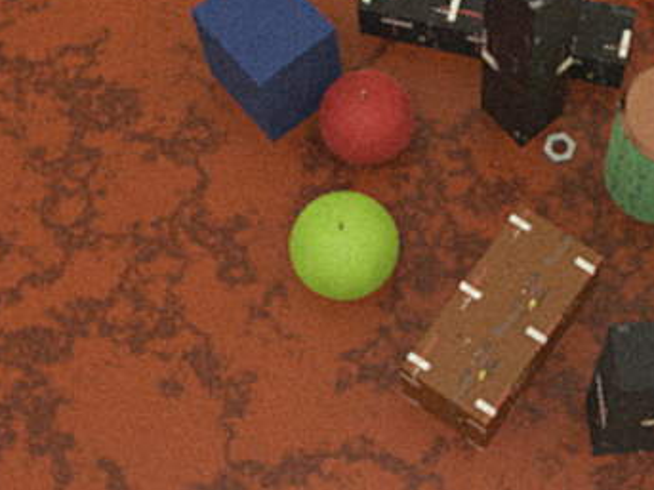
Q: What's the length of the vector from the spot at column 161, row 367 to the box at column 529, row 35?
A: 32.7 cm
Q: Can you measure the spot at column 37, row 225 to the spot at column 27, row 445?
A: 14.8 cm
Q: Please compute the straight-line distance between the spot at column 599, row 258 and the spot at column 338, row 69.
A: 22.8 cm
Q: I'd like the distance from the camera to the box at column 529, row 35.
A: 89.3 cm
